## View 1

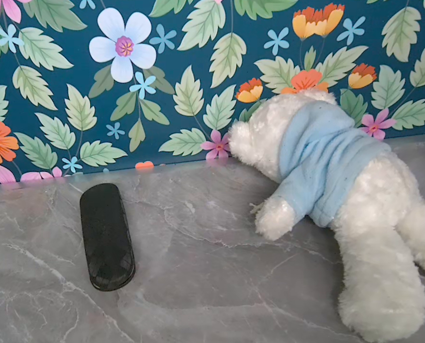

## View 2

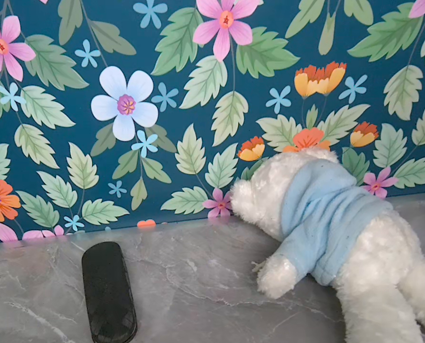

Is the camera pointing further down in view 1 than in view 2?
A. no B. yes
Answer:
B
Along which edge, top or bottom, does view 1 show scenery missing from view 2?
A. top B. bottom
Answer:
B
